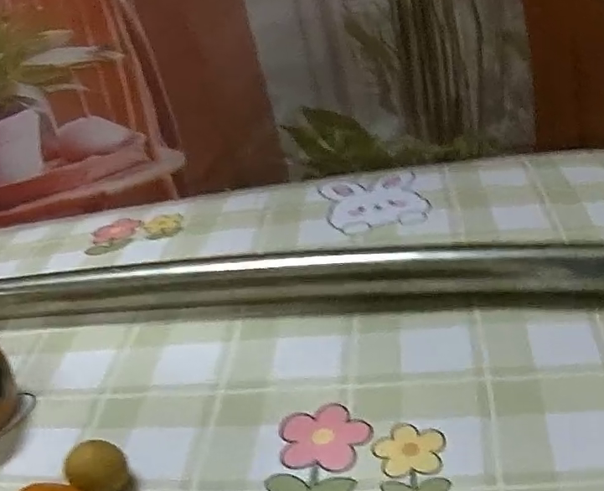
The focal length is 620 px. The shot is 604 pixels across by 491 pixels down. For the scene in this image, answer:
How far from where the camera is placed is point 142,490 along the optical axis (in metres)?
0.259

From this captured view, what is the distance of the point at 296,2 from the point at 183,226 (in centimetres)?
28.8

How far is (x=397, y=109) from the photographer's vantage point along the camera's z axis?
0.666m

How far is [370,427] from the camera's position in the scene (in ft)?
0.889

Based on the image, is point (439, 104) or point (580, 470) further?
point (439, 104)

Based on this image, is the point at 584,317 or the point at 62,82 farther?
the point at 62,82

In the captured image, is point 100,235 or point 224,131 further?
point 224,131

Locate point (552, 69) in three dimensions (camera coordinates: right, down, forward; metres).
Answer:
(0.271, -0.198, 0.621)

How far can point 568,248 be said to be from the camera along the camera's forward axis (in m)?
0.314

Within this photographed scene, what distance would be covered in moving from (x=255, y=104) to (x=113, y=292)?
0.360m

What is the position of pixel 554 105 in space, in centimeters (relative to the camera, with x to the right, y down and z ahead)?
(27.9, -16.2, 64.1)

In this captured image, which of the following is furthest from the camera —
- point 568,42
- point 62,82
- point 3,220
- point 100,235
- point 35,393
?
point 3,220

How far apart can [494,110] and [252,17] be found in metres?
0.269

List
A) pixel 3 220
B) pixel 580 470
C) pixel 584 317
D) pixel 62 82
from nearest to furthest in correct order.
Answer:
pixel 580 470 → pixel 584 317 → pixel 62 82 → pixel 3 220

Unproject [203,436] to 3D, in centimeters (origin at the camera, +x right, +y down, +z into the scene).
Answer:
(-4.6, 8.9, 28.3)

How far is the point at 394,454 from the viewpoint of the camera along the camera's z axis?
255 mm

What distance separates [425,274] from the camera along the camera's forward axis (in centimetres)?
32.7

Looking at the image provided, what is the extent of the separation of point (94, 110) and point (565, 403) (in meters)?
0.582

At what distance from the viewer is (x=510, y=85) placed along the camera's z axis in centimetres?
63.4

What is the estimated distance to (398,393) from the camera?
286 millimetres

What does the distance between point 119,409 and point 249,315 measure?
9.2cm

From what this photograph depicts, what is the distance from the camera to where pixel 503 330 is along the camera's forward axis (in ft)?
1.014

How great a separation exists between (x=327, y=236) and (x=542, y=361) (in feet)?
0.578
